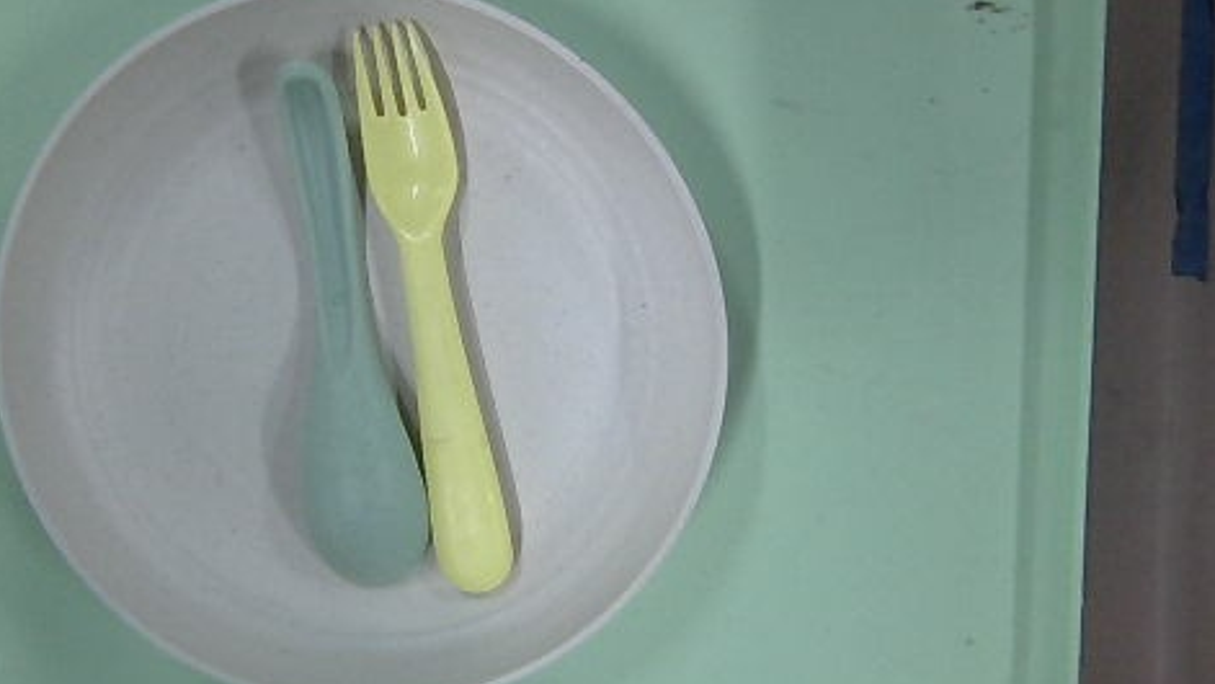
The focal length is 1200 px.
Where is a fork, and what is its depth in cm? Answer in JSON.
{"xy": [408, 150], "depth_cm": 33.1}
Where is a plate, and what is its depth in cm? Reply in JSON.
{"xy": [150, 285], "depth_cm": 34.3}
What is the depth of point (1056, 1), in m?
0.33
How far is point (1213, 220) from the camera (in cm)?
34.1
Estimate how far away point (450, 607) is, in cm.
35.7
